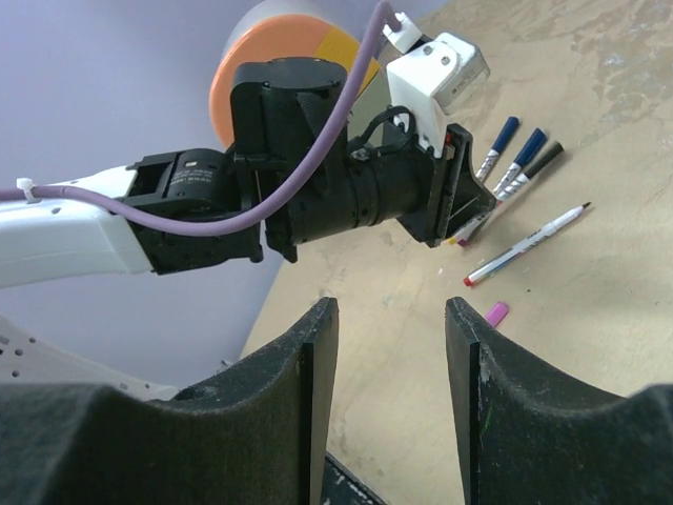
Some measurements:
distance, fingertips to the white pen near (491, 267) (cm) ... 29
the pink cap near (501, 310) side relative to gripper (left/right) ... right
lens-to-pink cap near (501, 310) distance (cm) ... 40
